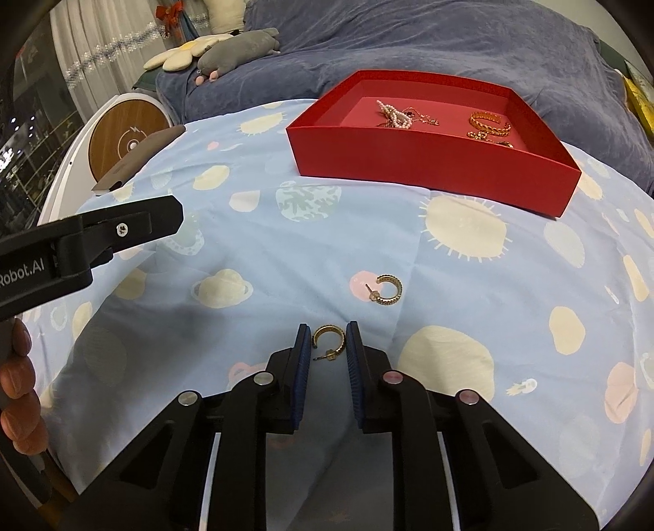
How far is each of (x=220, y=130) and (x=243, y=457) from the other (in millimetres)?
428

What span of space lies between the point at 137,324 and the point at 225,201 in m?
0.131

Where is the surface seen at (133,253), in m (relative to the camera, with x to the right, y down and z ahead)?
(-0.194, -0.011, 0.197)

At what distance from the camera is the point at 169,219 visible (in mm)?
98

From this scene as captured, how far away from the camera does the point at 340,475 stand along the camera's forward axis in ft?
0.275

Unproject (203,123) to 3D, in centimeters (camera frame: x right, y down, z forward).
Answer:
(-25.5, -29.1, 41.1)

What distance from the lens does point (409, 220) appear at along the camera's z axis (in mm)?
164

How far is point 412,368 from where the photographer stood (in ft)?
0.361

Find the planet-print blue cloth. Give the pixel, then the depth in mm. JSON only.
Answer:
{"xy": [469, 286], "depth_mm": 130}

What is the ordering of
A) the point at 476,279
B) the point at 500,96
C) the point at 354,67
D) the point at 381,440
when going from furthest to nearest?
the point at 354,67 > the point at 500,96 > the point at 476,279 > the point at 381,440

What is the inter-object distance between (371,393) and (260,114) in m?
0.406

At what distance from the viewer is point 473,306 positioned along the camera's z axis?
0.403 feet

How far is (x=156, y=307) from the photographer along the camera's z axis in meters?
0.152

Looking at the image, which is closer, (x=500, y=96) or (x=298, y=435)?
(x=298, y=435)

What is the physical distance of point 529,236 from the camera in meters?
0.141

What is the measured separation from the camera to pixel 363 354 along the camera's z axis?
0.315ft

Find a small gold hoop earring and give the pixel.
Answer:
(328,341)

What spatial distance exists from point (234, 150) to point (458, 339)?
309 millimetres

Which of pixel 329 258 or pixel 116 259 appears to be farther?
pixel 116 259
